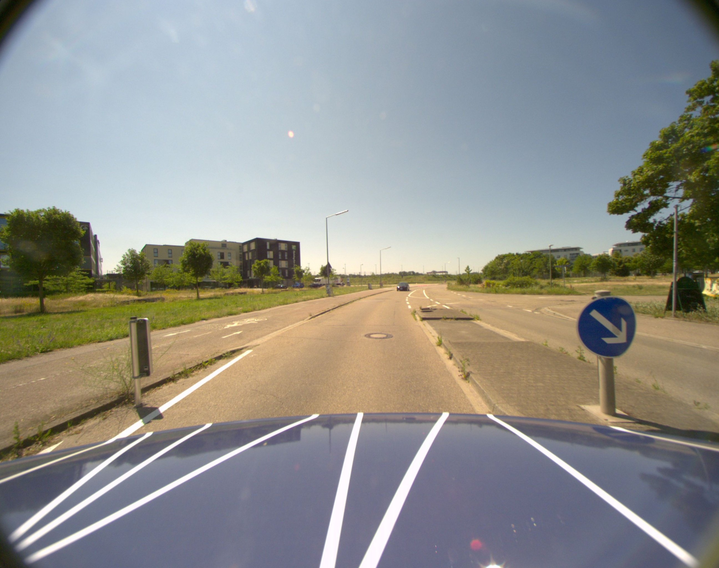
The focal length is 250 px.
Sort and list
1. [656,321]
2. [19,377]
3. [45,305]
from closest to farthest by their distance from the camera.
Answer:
[19,377]
[656,321]
[45,305]

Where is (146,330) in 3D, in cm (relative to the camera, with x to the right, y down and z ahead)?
(-705, 143, 830)

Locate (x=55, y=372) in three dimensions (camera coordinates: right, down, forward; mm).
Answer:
(-5842, 1635, 4827)

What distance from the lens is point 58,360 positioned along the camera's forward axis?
5.52 meters

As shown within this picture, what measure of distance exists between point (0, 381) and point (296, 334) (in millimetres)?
5560

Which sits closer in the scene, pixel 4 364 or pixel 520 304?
pixel 4 364

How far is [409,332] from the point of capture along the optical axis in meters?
8.29

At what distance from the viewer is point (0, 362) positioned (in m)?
5.02

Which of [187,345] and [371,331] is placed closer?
[187,345]

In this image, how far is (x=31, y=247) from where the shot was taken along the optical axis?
54.5 ft

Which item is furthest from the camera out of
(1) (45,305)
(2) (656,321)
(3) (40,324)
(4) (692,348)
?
(1) (45,305)

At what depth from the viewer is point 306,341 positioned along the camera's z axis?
712 centimetres

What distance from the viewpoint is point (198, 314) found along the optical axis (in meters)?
12.6

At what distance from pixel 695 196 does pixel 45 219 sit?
3687cm

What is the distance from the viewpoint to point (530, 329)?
28.1 feet

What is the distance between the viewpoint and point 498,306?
16201 millimetres

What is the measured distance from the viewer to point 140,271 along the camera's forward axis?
3508 cm

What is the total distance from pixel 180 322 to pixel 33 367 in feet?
15.7

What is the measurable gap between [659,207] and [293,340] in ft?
63.9

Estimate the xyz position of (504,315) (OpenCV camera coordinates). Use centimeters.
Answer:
(681, 137, 1199)

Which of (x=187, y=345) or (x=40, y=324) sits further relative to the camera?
(x=40, y=324)

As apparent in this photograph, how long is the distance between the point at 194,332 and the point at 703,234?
21540 millimetres

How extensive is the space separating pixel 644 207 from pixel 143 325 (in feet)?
79.0
